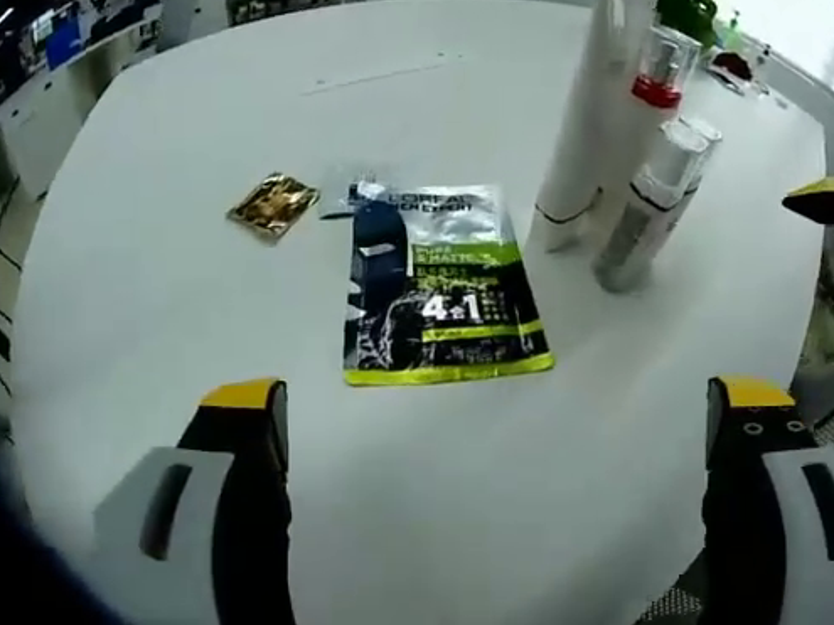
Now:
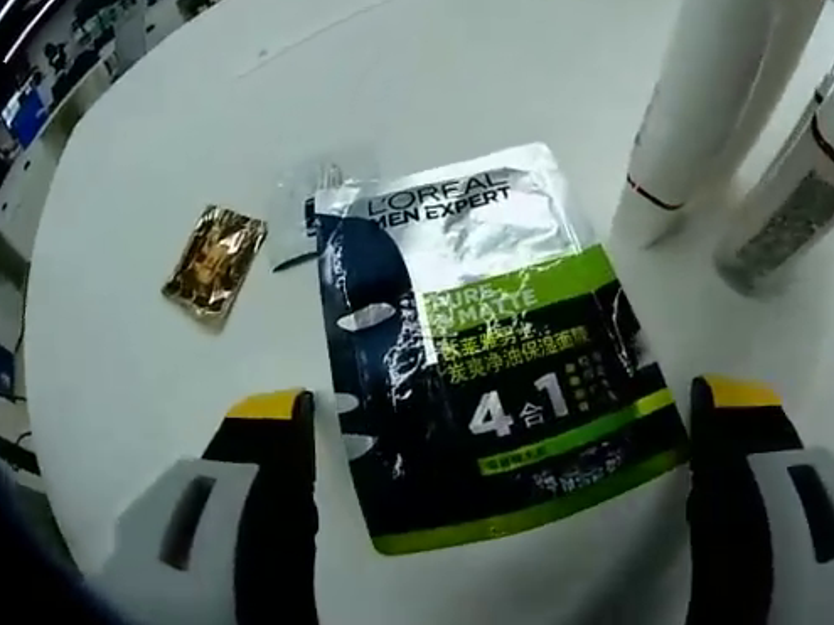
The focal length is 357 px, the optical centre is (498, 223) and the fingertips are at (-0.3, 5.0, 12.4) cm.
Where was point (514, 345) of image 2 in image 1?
[456, 277]
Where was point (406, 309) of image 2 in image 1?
[401, 249]
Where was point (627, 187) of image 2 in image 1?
[535, 211]
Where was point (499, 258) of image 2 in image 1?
[458, 236]
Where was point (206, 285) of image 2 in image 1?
[267, 216]
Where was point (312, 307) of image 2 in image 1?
[346, 240]
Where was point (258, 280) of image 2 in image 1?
[308, 221]
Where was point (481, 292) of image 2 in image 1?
[444, 249]
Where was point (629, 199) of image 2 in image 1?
[537, 219]
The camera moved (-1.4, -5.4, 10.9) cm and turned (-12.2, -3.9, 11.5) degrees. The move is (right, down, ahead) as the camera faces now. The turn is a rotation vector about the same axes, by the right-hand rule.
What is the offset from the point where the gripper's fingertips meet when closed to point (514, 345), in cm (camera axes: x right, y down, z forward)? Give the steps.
In image 1: (456, 277)
Lens distortion: small
With the camera's turn undone = (456, 277) rotated by (12.2, 3.9, -11.5) degrees = (485, 206)
Parallax in y = 206 - 345 = -139 px
Pixels from centre = 206 - 223 = -17 px
Depth = (focal length × move down - pixels from centre × move ahead) / parallax = (357 × (-5.4) - (-17) × 10.9) / (-139) = (-1927.8 - (-185.3)) / (-139) = -1742.5 / (-139) = 12.5 cm
Right of the camera ≈ 0.6 cm
Down from the camera ≈ 4.5 cm
Offset = (right, down, depth) - fingertips = (0.6, 4.5, 12.5) - (-0.3, 5.0, 12.4) = (0.9, -0.5, 0.1) cm
If I closed now, would that point be between the fingertips? yes
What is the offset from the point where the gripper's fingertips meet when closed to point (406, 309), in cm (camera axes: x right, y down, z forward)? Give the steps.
In image 1: (401, 249)
Lens distortion: small
With the camera's turn undone = (401, 249) rotated by (12.2, 3.9, -11.5) degrees = (426, 190)
Parallax in y = 190 - 309 = -119 px
Pixels from centre = 190 - 223 = -33 px
Depth = (focal length × move down - pixels from centre × move ahead) / parallax = (357 × (-5.4) - (-33) × 10.9) / (-119) = (-1927.8 - (-359.7)) / (-119) = -1568.1 / (-119) = 13.2 cm
Right of the camera ≈ -3.5 cm
Down from the camera ≈ 3.3 cm
Offset = (right, down, depth) - fingertips = (-3.5, 3.3, 13.2) - (-0.3, 5.0, 12.4) = (-3.2, -1.7, 0.8) cm
If I closed now, would that point be between the fingertips? maybe
